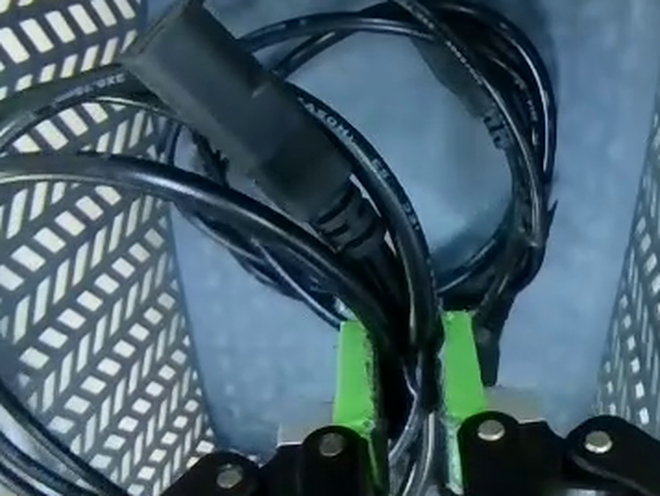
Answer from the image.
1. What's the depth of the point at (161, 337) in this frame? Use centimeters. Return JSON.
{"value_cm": 31.5}
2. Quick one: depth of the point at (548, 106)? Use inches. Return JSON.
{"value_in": 8.8}
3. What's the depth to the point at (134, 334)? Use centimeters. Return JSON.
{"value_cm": 29.4}
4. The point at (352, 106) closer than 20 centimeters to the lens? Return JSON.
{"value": false}
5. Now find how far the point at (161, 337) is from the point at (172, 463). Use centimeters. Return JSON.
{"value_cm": 7.7}
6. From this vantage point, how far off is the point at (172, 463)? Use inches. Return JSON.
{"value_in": 13.5}
